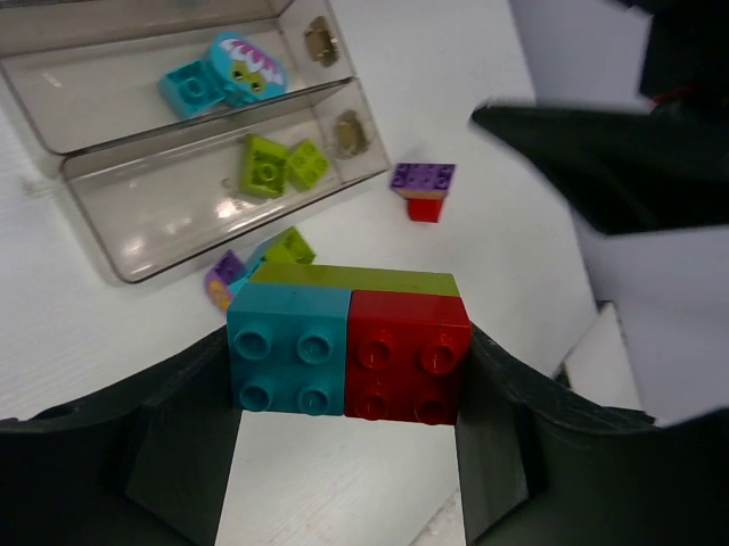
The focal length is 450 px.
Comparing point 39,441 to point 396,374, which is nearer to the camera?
point 39,441

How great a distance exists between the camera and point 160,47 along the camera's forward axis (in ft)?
1.063

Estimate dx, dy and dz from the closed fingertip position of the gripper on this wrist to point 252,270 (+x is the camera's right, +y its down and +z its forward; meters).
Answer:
(-0.071, -0.024, 0.166)

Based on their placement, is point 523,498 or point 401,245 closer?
point 523,498

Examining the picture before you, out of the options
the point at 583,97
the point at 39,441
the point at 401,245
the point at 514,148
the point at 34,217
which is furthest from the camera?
the point at 583,97

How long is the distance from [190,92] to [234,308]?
0.271 m

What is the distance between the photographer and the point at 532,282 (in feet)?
2.004

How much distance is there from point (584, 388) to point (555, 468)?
0.713 metres

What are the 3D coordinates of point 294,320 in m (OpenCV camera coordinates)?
(-0.016, 0.010, 0.111)

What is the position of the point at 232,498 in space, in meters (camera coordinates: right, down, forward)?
(-0.099, 0.171, 0.345)

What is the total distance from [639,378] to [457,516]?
49.4 cm

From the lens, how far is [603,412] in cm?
7.7

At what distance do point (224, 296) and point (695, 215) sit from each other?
27.3cm

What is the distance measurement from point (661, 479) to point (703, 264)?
2.476ft

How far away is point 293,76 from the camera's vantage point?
392 millimetres

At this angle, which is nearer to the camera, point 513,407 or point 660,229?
point 513,407

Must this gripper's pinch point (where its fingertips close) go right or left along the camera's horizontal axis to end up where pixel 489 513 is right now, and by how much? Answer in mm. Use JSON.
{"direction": "right", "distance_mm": 33}

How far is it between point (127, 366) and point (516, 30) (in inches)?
25.16

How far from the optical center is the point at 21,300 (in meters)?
0.269

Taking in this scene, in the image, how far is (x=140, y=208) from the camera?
1.027ft

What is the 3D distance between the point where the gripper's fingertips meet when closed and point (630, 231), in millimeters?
120

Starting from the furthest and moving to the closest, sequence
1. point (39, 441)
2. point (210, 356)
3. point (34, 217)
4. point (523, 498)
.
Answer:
point (34, 217)
point (210, 356)
point (523, 498)
point (39, 441)

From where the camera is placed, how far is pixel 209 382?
10.6cm

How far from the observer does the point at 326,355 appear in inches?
4.34

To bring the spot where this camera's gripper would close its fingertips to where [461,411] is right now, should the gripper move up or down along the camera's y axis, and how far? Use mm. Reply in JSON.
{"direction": "down", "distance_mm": 18}

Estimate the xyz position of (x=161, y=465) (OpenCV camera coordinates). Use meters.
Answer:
(-0.037, 0.034, 0.082)

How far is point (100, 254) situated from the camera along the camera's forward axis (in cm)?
29.7
